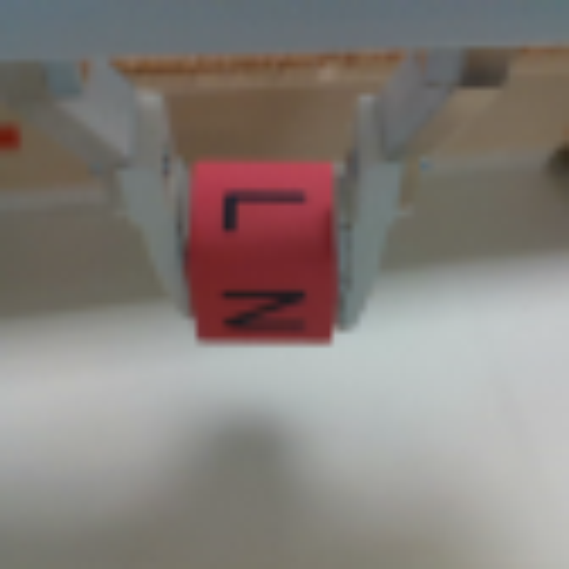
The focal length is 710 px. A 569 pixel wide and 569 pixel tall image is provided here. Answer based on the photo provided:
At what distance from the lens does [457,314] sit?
31.2 cm

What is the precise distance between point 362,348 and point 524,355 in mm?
72

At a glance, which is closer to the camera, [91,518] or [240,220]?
[240,220]

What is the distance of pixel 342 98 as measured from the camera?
22.7cm

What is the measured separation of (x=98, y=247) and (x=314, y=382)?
0.105 m

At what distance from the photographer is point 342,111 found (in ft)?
0.770

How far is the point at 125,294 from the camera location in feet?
0.940

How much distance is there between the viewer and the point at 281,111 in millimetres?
226

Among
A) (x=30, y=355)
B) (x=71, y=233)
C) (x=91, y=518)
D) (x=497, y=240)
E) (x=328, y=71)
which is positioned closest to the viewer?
(x=328, y=71)

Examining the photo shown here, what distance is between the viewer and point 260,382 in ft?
0.910

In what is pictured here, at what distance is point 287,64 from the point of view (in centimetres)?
21.7

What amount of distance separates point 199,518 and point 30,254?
12.5 cm

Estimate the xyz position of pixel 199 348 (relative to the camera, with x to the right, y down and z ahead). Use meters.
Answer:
(-0.036, 0.025, 0.280)

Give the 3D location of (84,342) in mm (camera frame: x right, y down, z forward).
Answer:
(-79, 22, 272)

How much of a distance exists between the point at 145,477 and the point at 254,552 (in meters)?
0.045

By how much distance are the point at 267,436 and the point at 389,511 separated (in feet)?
0.169

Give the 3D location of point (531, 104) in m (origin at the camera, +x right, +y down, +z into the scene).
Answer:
(0.082, -0.062, 0.246)

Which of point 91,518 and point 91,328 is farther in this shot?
point 91,328

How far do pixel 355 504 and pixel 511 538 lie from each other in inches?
2.28

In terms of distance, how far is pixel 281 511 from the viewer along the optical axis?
0.252 meters

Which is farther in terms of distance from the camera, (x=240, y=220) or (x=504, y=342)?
(x=504, y=342)

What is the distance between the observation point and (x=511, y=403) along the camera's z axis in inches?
11.50

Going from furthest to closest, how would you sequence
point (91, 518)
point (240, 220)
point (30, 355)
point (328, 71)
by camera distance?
point (30, 355) → point (91, 518) → point (328, 71) → point (240, 220)
